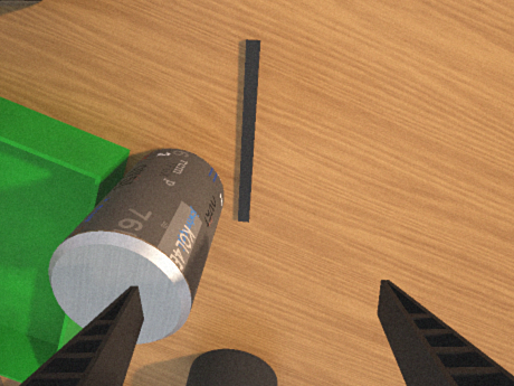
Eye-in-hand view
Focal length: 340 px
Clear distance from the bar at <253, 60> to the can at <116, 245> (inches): 0.4
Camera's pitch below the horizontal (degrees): 60
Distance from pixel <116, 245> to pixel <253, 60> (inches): 5.3
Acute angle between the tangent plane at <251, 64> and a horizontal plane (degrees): 1
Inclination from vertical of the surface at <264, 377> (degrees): 0
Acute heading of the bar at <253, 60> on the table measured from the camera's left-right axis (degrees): 86
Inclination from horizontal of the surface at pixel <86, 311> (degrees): 0
